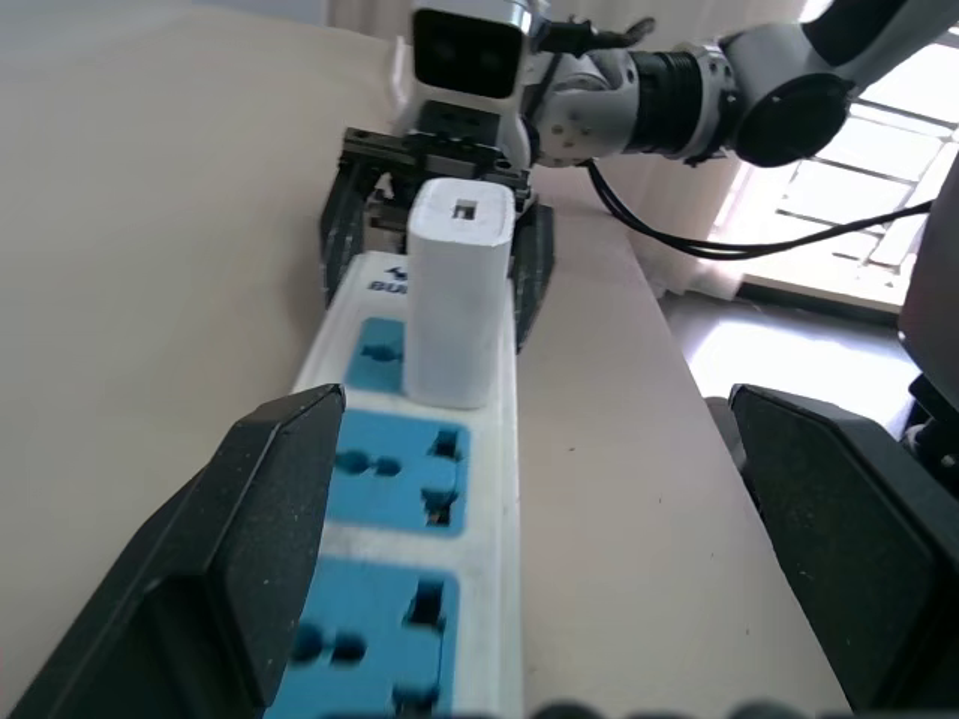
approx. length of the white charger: 6.2 centimetres
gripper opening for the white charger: 2.3 centimetres
